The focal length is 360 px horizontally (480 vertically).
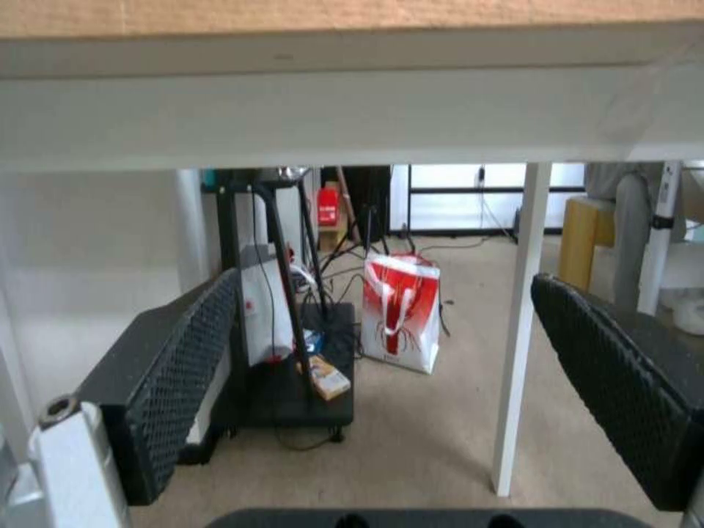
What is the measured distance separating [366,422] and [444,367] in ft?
1.35

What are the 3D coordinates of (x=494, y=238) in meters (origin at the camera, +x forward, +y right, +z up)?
(2.888, 1.128, 0.164)

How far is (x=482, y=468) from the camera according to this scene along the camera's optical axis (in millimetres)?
977

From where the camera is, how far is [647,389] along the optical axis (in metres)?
0.07

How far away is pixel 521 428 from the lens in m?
1.09

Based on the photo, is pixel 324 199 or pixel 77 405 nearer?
pixel 77 405

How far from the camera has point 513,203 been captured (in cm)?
288.1

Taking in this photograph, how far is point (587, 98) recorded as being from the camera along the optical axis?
0.22m

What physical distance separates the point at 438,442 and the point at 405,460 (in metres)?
0.12

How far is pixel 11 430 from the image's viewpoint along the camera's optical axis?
89.0 cm

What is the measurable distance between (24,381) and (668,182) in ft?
6.32

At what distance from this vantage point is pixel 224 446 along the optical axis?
1.04 metres

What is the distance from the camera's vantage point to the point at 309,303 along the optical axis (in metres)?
1.64

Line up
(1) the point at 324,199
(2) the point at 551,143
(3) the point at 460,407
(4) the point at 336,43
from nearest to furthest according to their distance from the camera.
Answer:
(4) the point at 336,43
(2) the point at 551,143
(3) the point at 460,407
(1) the point at 324,199

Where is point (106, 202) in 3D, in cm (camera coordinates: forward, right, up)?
(82.9, -58.5, 11.3)

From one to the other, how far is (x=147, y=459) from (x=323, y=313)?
146.7 centimetres

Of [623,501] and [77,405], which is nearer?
[77,405]

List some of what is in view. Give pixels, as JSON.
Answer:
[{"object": "black cart", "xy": [293, 367]}]
